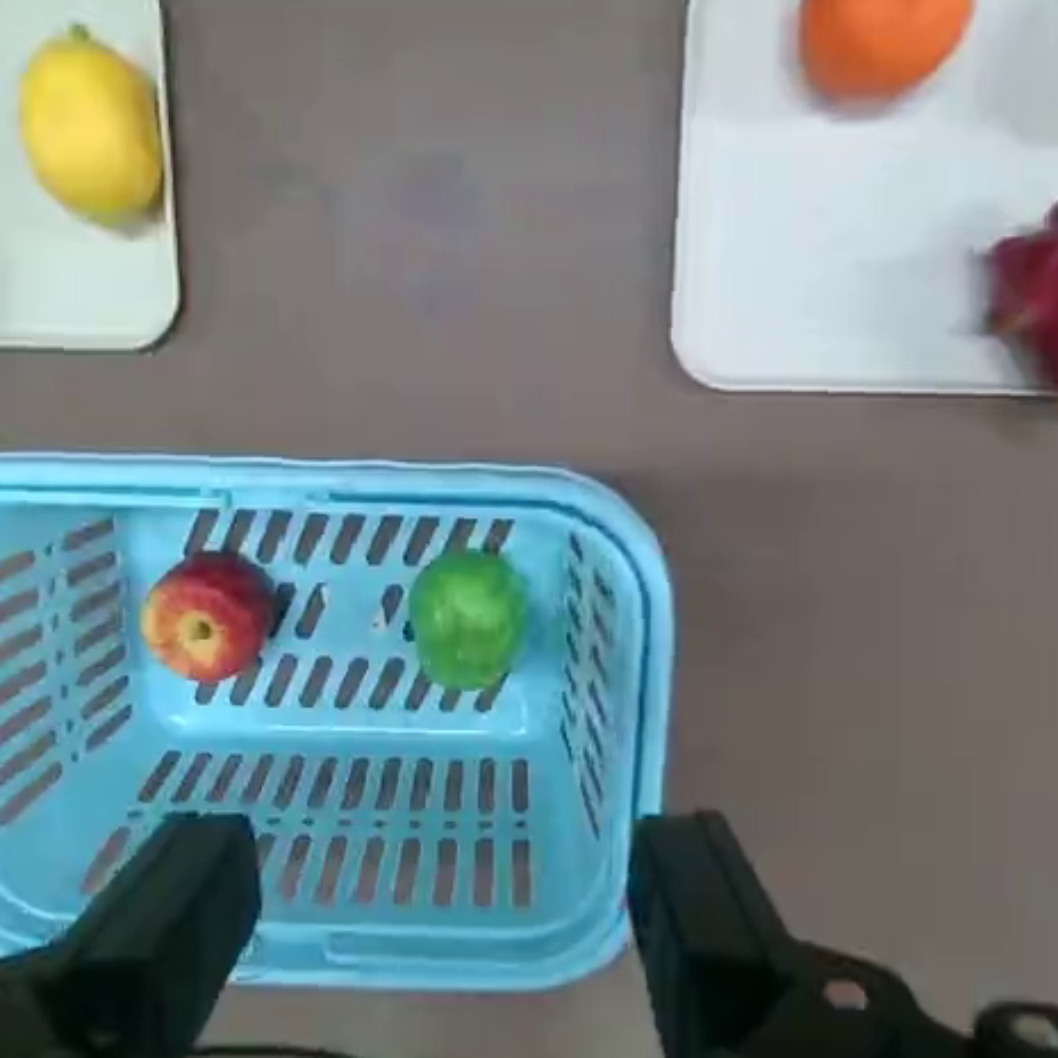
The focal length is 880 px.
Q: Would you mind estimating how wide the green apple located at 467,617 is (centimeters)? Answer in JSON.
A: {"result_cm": 6.7}
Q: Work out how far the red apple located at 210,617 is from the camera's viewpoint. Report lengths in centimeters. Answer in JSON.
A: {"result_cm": 47.1}
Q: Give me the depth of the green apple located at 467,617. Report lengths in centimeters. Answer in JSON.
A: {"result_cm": 46.1}
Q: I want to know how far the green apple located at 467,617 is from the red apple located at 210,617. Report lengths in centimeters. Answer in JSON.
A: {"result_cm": 13.9}
